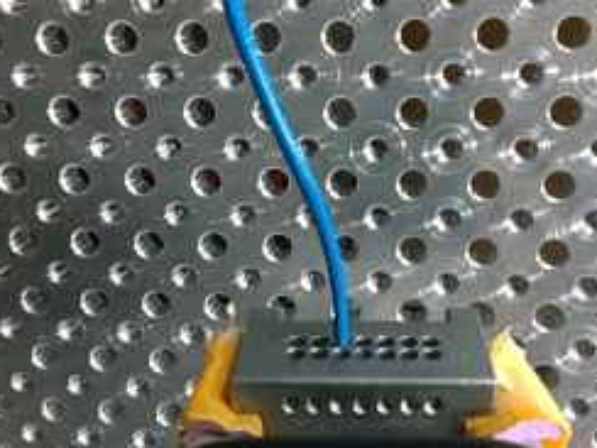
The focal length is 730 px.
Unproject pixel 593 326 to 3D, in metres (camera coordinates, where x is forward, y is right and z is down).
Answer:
(0.210, 0.086, 0.030)

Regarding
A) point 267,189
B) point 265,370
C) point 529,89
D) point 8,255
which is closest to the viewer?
point 265,370

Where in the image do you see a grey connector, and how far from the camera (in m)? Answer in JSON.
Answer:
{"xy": [363, 358], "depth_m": 0.127}

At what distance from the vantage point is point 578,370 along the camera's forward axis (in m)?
0.215

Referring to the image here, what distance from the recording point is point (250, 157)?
0.214 meters

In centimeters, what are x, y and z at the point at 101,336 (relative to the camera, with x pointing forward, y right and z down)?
(24.3, -6.3, 3.7)

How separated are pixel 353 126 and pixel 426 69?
0.025 m

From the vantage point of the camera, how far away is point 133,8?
0.678ft

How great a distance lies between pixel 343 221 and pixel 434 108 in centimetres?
4.1

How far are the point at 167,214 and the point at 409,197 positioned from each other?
0.239 feet

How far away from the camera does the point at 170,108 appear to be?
214mm

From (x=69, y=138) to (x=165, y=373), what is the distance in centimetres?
8.0

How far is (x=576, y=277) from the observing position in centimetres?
20.6

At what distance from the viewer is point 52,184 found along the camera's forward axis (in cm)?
22.8

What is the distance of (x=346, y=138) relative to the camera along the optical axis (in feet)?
0.678

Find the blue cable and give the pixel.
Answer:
(289, 140)

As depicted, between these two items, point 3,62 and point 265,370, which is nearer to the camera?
point 265,370

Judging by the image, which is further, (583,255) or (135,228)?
(135,228)

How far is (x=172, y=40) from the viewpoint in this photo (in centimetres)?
20.7
